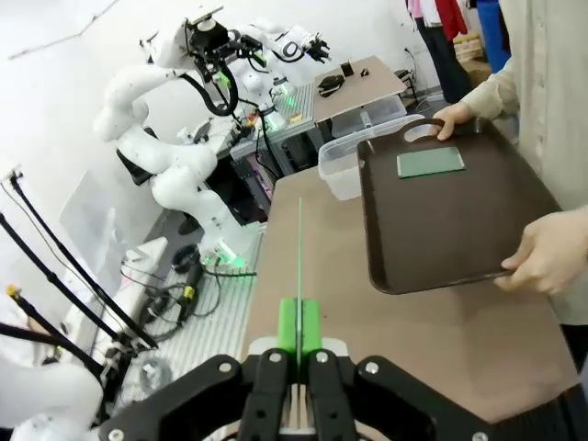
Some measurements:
<question>What's the distance to point (246, 106) from the camera position, in m?</question>
<answer>2.52</answer>
<question>Could you estimate how far point (32, 146) is from the camera, in m?</question>
<answer>1.98</answer>
<question>How far into the scene is point (347, 161), counting from the camera, in m?</question>
<answer>0.98</answer>
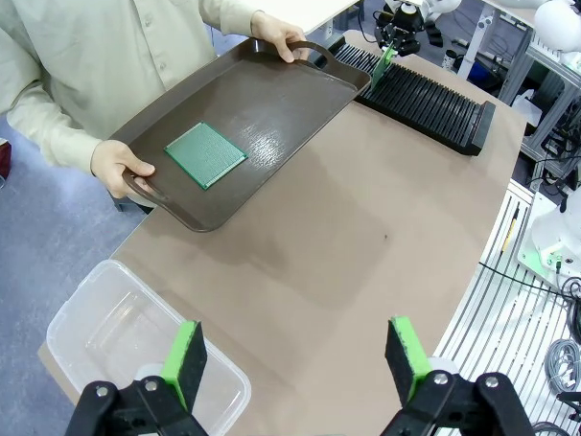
<question>What's the distance to point (379, 169) from the camera position, in m?</question>
<answer>0.70</answer>
<question>Could you estimate how far point (97, 320) is from the camera, in m?</question>
<answer>0.55</answer>
<question>How far into the scene is point (508, 397), counting from the camera, in m?</question>
<answer>0.08</answer>
